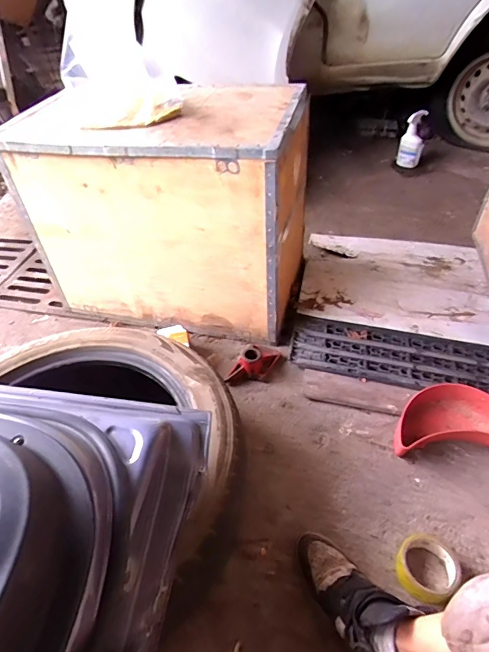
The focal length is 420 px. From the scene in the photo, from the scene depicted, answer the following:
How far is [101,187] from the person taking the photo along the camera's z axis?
3.105ft

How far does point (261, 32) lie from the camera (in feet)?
4.547

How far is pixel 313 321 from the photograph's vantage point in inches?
45.95

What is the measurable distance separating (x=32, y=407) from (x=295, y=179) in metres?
0.781

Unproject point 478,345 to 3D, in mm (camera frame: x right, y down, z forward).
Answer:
(573, 49, 1022)

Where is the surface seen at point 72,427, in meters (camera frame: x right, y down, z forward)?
(-0.237, 0.140, 0.575)

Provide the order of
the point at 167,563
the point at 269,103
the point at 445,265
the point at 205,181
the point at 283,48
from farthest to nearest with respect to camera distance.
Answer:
the point at 283,48 > the point at 445,265 > the point at 269,103 > the point at 205,181 > the point at 167,563

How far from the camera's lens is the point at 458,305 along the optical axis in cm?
111.5

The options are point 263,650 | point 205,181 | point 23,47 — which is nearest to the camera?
point 263,650

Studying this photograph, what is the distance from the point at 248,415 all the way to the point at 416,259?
71.6 centimetres

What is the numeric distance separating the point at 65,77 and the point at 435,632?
1.108 meters

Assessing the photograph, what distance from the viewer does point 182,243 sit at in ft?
3.305

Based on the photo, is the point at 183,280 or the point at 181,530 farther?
the point at 183,280

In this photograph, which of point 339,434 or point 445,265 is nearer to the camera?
point 339,434

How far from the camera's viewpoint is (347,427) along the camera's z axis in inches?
37.38

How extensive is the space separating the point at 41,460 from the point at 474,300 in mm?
1077

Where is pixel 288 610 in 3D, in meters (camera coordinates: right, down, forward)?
(0.073, 0.480, 0.701)

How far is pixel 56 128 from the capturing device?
38.10 inches

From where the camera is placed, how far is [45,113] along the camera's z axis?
99.0 cm

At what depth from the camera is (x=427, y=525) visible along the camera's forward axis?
79.1cm

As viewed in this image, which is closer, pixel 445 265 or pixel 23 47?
pixel 445 265

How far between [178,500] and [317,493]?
1.223 feet

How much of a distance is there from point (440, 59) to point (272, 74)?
0.572 m
